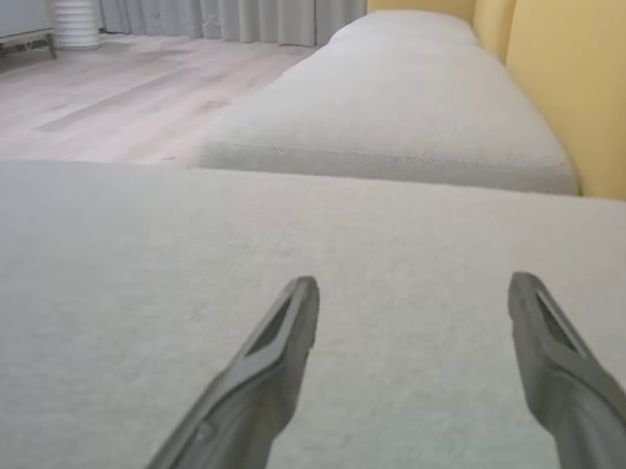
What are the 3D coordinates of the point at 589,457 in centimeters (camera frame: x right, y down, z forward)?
(3.9, 3.2, 5.9)

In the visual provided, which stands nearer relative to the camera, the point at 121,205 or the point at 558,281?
the point at 558,281

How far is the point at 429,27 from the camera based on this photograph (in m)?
1.835

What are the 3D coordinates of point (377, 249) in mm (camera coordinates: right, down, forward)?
(45, 11, 325)

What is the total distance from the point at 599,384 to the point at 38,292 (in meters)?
0.306

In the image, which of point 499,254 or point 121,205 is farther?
point 121,205

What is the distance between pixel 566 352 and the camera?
7.5 centimetres

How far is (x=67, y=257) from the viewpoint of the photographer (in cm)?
33.0

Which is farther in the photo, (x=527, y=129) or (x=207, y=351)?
(x=527, y=129)

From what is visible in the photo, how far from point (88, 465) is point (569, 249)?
31.3 cm

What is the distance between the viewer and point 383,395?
8.52 inches

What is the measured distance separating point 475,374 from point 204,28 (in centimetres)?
410.9

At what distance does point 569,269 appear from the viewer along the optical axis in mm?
299

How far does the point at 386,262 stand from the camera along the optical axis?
0.310 metres

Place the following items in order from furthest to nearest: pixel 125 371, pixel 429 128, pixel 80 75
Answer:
pixel 80 75 → pixel 429 128 → pixel 125 371

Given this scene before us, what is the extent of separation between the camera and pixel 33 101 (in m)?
2.236

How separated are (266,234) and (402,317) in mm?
128

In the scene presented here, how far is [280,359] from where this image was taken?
8.7 cm

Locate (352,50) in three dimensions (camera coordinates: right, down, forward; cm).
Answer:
(10.2, -46.3, 120.9)

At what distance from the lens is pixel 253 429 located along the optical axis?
0.077m

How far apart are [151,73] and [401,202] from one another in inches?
105.14

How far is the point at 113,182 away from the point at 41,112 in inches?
74.62

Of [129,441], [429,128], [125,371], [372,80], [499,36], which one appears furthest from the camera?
[499,36]
